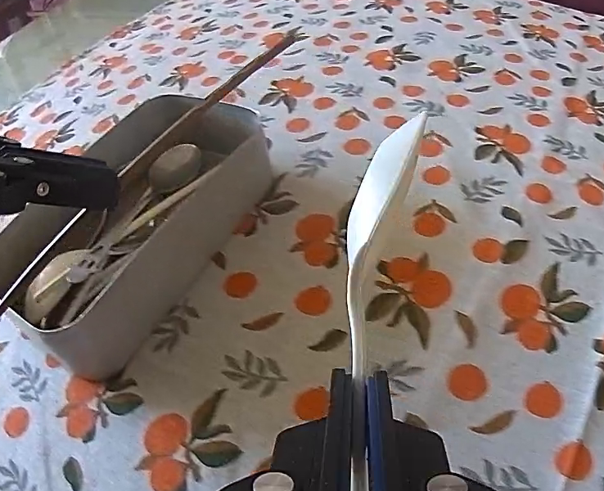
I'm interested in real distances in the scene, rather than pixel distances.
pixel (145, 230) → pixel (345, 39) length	331mm
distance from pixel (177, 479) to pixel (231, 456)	32mm
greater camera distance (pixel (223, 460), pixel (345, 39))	pixel (345, 39)
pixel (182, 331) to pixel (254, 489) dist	228mm
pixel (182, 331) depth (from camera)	295mm
